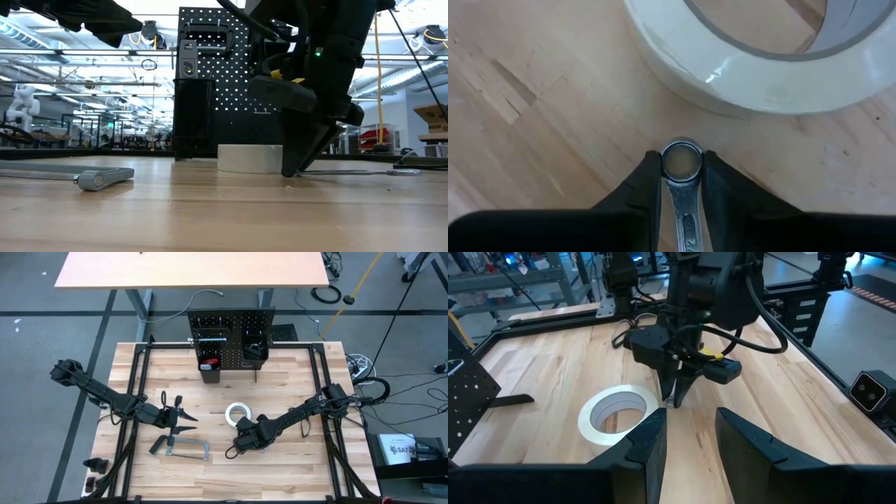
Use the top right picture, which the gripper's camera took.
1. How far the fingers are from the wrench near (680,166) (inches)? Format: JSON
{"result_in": 0.4}
